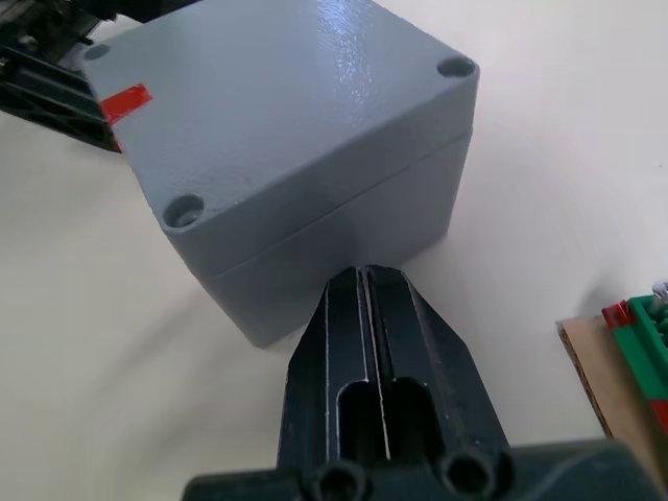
d(the box at 344,251, the lid at 282,116) (cm) = 3
straight-line distance the surface at 262,478 to the surface at 259,194 (cm) = 4
camera-to-surface at 195,451 distance (cm) = 10
the surface at 409,216 to the surface at 55,18 straight line (cm) = 14
the surface at 154,316 z distance from camera (cm) = 12
nearest pick (the surface at 259,194, the box at 344,251) = surface at 259,194
measured distance the surface at 320,93 to the surface at 154,316 (cm) = 8
camera-to-lid at 282,116 distance (cm) = 8
